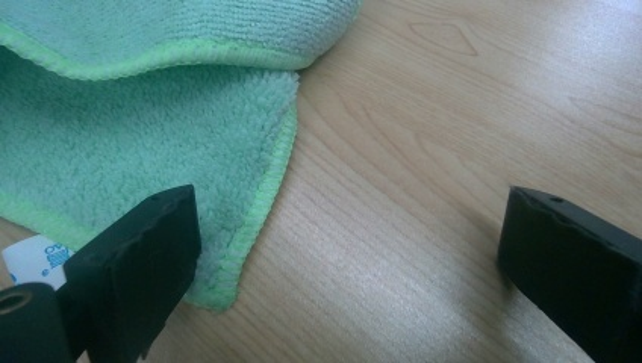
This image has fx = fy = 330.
Question: Identify the one closer to the camera: the surface at (427, 20) or the surface at (485, 138).
Answer: The surface at (485, 138).

Question: If you measured straight from the surface at (427, 20) to the surface at (50, 198) with a ruler, what would you get? Report lengths in m.
Answer: Approx. 0.153 metres.

Question: is the surface at (50, 344) behind the surface at (50, 198) depth-wise
Answer: No.

Question: Say the depth of the surface at (368, 280). Report lengths in m.
Answer: Approx. 0.094 metres.

Question: Judging from the image, how far is the surface at (50, 344) from the surface at (368, 280)? Report lengths in m.
Answer: Approx. 0.071 metres.

Question: How far is the surface at (632, 217) from where the picture was taken? Report lengths in m.
Answer: Approx. 0.102 metres.

Question: How far away does the surface at (31, 109) sit from the point where this was shot? Report lengths in m.
Answer: Approx. 0.105 metres.

Question: Estimate how far the surface at (31, 109) lies from the surface at (632, 217) in the physical scene. Report lengths in m.
Answer: Approx. 0.194 metres.

